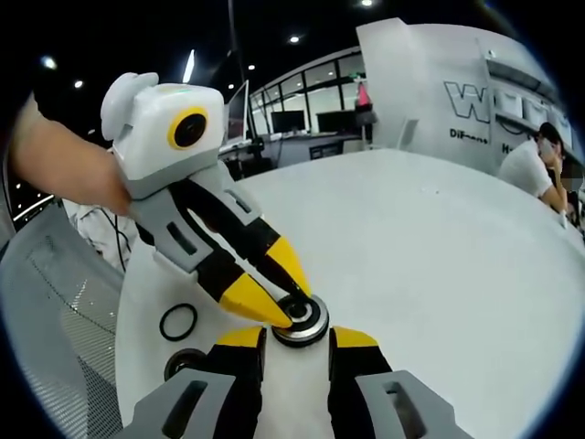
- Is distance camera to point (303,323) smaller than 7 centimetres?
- no
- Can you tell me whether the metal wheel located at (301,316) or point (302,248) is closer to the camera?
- the metal wheel located at (301,316)
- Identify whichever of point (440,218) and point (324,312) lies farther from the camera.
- point (440,218)
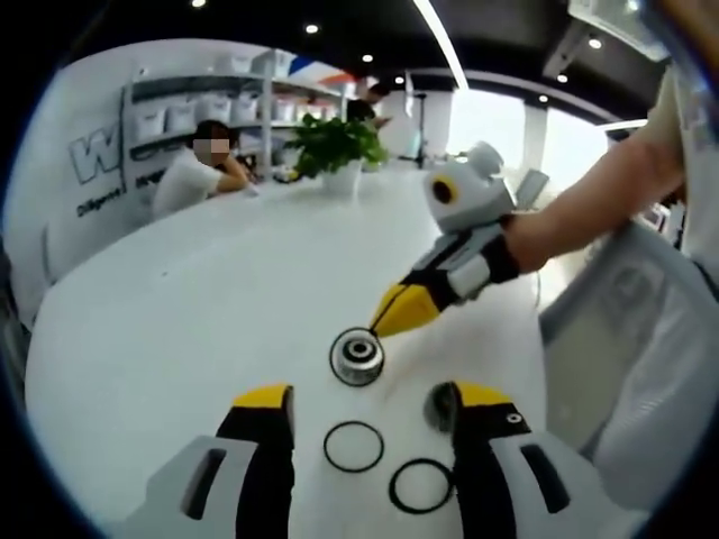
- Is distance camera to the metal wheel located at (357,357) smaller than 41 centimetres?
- yes
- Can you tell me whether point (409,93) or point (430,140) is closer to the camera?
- point (409,93)
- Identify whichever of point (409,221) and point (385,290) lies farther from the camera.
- point (409,221)
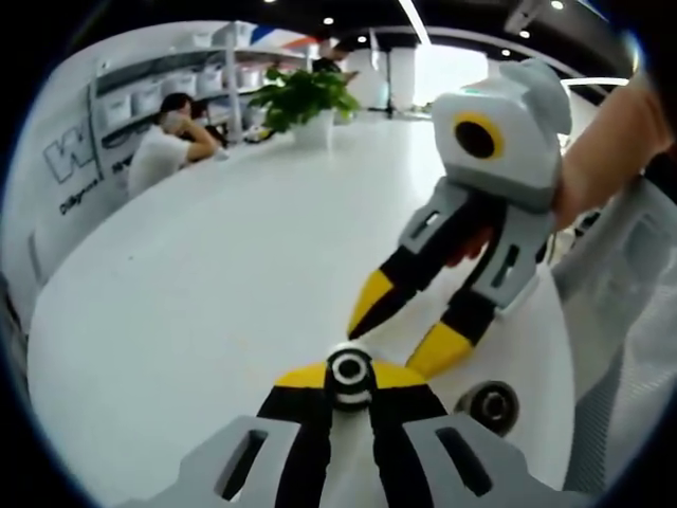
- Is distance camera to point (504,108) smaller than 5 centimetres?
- no
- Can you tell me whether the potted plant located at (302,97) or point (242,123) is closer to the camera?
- the potted plant located at (302,97)
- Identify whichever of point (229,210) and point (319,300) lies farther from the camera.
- point (229,210)
